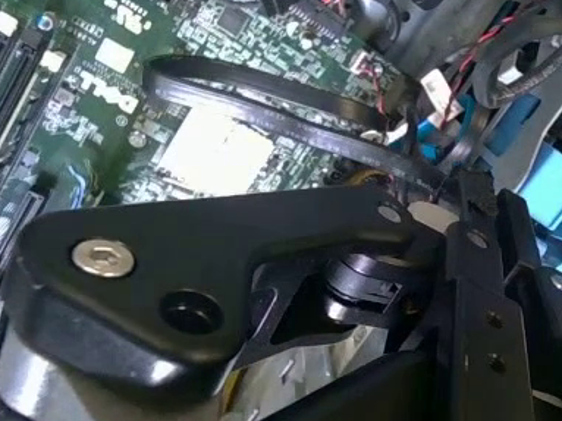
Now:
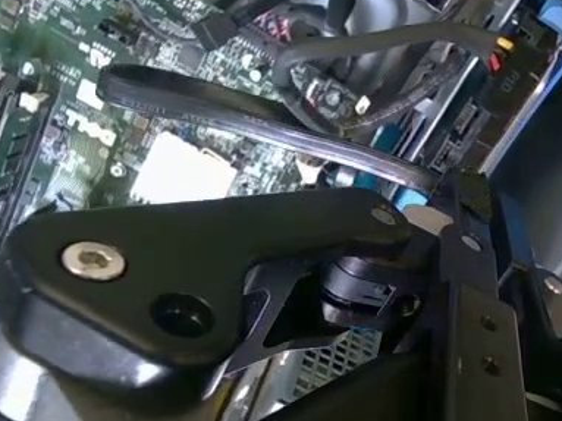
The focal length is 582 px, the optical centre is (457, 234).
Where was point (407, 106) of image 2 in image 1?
[540, 80]
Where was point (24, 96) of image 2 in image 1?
[47, 55]
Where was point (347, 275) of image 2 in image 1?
moved
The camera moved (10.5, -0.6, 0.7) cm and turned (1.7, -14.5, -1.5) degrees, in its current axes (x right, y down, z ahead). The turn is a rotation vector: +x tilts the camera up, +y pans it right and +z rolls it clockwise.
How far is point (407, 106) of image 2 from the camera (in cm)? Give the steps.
In image 1: (540, 80)
Lens distortion: small
Corrected for the turn = (540, 80) rotated by (-1.7, 14.5, 1.5) degrees = (702, 92)
Parallax in x = 702 - 407 = 295 px
Pixels from centre = 702 - 457 = 245 px
Depth = (focal length * move right - pixels from centre * move ahead) / parallax = (582 * 10.5 - 245 * 0.7) / 295 = (6111 - 171.5) / 295 = 5939.5 / 295 = 20.1 cm
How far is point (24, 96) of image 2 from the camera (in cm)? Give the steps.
In image 1: (47, 55)
Lens distortion: too large to triangulate
Depth by eye: about 28.3 cm
